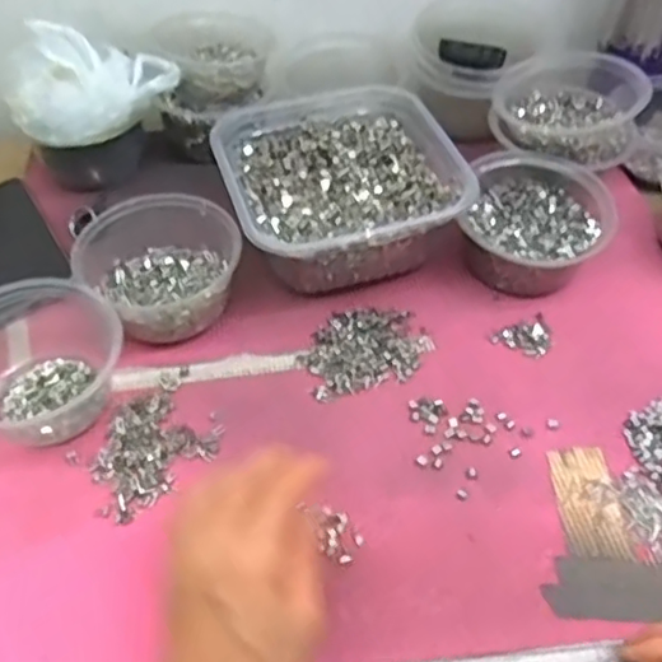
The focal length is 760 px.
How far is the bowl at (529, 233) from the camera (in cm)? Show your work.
Edge pixels: (458, 223), (618, 223)
Physical size: about 12.1 cm
Apparent size = 618 - 458 = 160 px
Distance = focal length * physical size / apparent size = 760 * 12.1 / 160 = 57.5 cm
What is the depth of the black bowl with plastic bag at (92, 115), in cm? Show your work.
Edge pixels: (24, 22), (181, 75)
Physical size: about 13.9 cm
Apparent size = sqrt((181 - 24)^2 + (75 - 22)^2) = 166 px
Distance = focal length * physical size / apparent size = 760 * 13.9 / 166 = 63.6 cm
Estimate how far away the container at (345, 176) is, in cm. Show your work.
Edge pixels: (235, 215), (466, 161)
Physical size: about 18.6 cm
Apparent size = sqrt((466 - 235)^2 + (215 - 161)^2) = 237 px
Distance = focal length * physical size / apparent size = 760 * 18.6 / 237 = 59.6 cm
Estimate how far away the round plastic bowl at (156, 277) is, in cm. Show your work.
Edge pixels: (70, 261), (240, 261)
Physical size: about 12.2 cm
Apparent size = 240 - 70 = 170 px
Distance = focal length * physical size / apparent size = 760 * 12.2 / 170 = 54.5 cm
